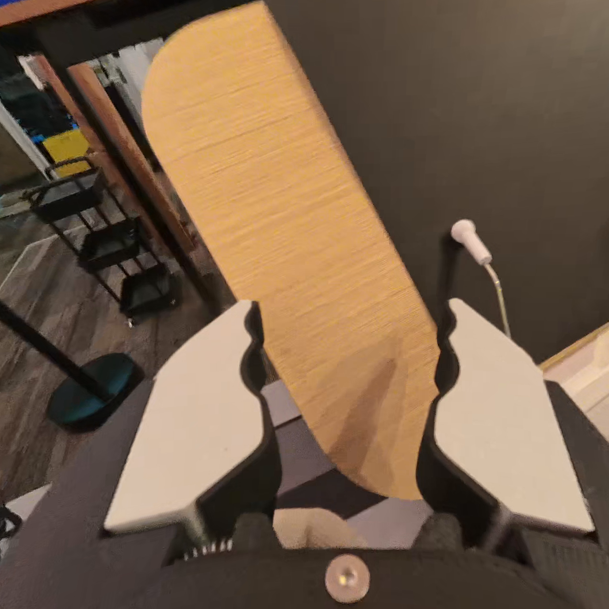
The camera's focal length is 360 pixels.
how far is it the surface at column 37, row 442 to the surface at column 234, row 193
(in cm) That's roughly 188.1cm.
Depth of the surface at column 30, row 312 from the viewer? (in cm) Close to 259.1cm.
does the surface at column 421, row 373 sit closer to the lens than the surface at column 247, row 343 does no
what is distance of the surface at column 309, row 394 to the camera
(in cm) 15.0cm, roughly.
